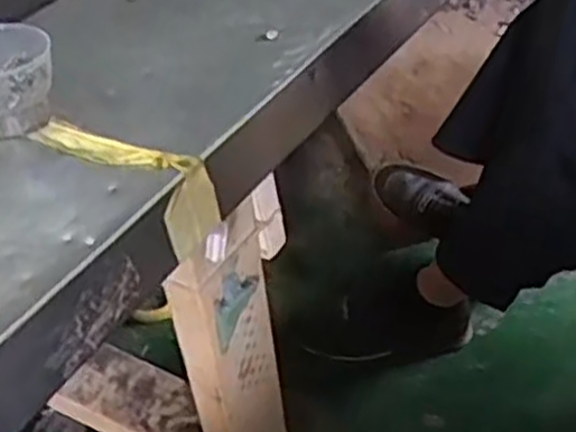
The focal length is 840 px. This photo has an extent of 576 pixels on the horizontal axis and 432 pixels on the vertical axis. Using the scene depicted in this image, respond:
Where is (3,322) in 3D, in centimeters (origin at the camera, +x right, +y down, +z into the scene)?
(-13.7, 5.2, 42.0)

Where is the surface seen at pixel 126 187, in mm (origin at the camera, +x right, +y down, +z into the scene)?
(-92, -16, 492)

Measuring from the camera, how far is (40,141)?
1.755ft

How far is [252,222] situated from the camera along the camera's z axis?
0.833 meters

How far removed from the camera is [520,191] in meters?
0.905

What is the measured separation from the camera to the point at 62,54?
58.9 cm

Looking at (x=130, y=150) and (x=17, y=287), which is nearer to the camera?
(x=17, y=287)

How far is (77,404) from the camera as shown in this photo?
1.139 metres

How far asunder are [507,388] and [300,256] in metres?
0.368

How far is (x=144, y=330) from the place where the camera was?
1.350 m

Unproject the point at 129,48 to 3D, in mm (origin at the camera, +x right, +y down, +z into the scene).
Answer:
(-113, -120, 620)

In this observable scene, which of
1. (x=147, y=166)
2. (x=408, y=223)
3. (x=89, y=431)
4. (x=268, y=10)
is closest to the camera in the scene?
(x=147, y=166)

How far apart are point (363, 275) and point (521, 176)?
1.373 feet

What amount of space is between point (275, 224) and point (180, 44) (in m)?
0.267

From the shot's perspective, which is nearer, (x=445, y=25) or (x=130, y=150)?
(x=130, y=150)

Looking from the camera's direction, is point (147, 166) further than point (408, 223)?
No

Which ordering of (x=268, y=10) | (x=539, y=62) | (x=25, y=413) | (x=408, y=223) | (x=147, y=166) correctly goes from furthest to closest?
(x=408, y=223) → (x=539, y=62) → (x=268, y=10) → (x=147, y=166) → (x=25, y=413)

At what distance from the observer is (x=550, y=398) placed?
45.96 inches

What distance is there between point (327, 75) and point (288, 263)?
0.654 metres

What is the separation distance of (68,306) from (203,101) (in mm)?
180

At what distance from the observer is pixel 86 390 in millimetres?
1146

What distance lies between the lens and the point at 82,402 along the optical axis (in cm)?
113.8

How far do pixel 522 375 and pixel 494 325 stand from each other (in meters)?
0.107
